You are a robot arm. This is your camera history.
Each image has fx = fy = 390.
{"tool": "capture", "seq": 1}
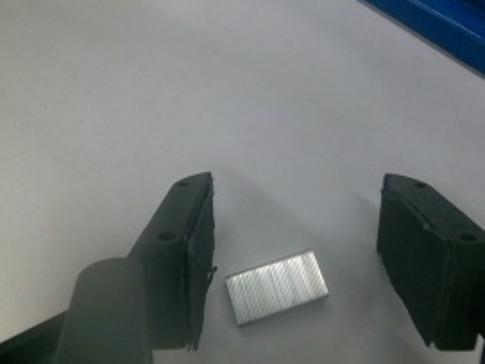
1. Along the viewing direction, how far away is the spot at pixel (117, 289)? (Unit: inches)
The distance from the camera to the spot at pixel (117, 289) is 2.5 inches.
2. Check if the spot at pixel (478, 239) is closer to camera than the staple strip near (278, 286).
Yes.
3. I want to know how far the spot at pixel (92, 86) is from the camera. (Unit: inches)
In camera coordinates, the spot at pixel (92, 86) has a depth of 5.3 inches.
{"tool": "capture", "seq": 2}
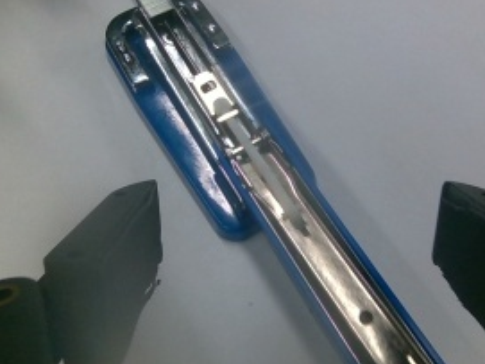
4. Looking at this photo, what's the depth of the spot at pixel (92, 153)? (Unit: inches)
From the look of it, the spot at pixel (92, 153) is 7.4 inches from the camera.
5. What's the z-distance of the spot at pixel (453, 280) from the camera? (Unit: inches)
Relative to the camera, the spot at pixel (453, 280) sits at a depth of 3.5 inches.
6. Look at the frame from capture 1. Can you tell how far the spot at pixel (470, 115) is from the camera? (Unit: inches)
From where the picture was taken, the spot at pixel (470, 115) is about 4.8 inches away.
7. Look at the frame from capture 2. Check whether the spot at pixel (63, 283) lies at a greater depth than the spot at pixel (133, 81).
No.
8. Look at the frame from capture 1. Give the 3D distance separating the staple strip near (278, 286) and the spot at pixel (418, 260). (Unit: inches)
Between the staple strip near (278, 286) and the spot at pixel (418, 260), the distance is 1.7 inches.
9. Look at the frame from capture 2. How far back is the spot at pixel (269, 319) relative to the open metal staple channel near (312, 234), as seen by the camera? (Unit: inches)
Depth-wise, the spot at pixel (269, 319) exceeds the open metal staple channel near (312, 234) by 0.8 inches.
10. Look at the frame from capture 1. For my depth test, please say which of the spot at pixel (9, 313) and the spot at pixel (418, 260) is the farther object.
Of the spot at pixel (9, 313) and the spot at pixel (418, 260), the one farther from the camera is the spot at pixel (9, 313).
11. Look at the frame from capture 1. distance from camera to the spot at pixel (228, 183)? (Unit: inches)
Seen from the camera, the spot at pixel (228, 183) lies at a depth of 4.7 inches.
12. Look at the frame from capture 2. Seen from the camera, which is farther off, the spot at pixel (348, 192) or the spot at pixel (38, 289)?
Comparing how far the spot at pixel (348, 192) and the spot at pixel (38, 289) are from the camera, the farther is the spot at pixel (348, 192).
